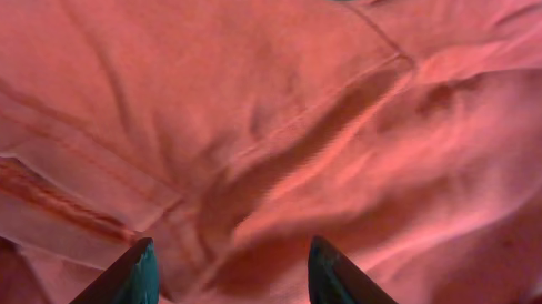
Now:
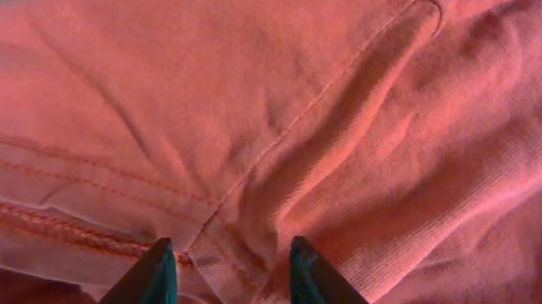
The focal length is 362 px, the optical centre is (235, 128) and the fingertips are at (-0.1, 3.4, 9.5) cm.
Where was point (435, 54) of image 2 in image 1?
[399, 107]
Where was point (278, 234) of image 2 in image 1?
[235, 233]
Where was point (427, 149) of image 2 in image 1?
[374, 185]
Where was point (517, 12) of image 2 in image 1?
[465, 90]
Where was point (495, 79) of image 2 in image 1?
[438, 140]
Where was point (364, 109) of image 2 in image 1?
[337, 138]
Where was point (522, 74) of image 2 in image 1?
[457, 142]
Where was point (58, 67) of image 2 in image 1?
[58, 15]
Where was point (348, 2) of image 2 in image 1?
[345, 40]
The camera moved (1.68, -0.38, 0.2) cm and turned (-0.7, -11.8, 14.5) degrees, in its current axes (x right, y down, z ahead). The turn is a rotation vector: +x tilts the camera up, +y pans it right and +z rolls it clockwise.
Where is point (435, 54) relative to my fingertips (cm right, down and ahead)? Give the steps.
Same point in image 1: (399, 107)
Lens distortion: small
Without the rotation = (399, 107) rotated by (0.7, 11.8, -14.5) degrees = (486, 44)
Parallax in x = 486 − 435 = 51 px
Pixels from centre = 486 − 235 = 251 px
Depth = (focal length × move right − pixels from centre × move ahead) / parallax = (362 × 1.68 − 251 × 0.2) / 51 = (608.16 − 50.2) / 51 = 557.96 / 51 = 10.9 cm
Right of the camera = (x − centre x) × depth / focal length = (435 − 235) × 10.9 / 362 = 6.0 cm
Down from the camera = (y − centre y) × depth / focal length = (54 − 128) × 10.9 / 362 = -2.2 cm
From the fingertips = (right, down, depth) − fingertips = (6.0, -2.2, 10.9) − (-0.1, 3.4, 9.5) = (6.1, -5.6, 1.4) cm
Would the fingertips close on that exact spot? no
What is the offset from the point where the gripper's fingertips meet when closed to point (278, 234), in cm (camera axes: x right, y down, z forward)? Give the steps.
Same point in image 1: (235, 233)
Lens distortion: small
Without the rotation = (235, 233) rotated by (0.7, 11.8, -14.5) degrees = (336, 218)
Parallax in x = 336 − 278 = 58 px
Pixels from centre = 336 − 235 = 101 px
Depth = (focal length × move right − pixels from centre × move ahead) / parallax = (362 × 1.68 − 101 × 0.2) / 58 = (608.16 − 20.2) / 58 = 587.96 / 58 = 10.1 cm
Right of the camera = (x − centre x) × depth / focal length = (278 − 235) × 10.1 / 362 = 1.2 cm
Down from the camera = (y − centre y) × depth / focal length = (234 − 128) × 10.1 / 362 = 3.0 cm
From the fingertips = (right, down, depth) − fingertips = (1.2, 3.0, 10.1) − (-0.1, 3.4, 9.5) = (1.3, -0.4, 0.6) cm
Would the fingertips close on that exact spot? maybe
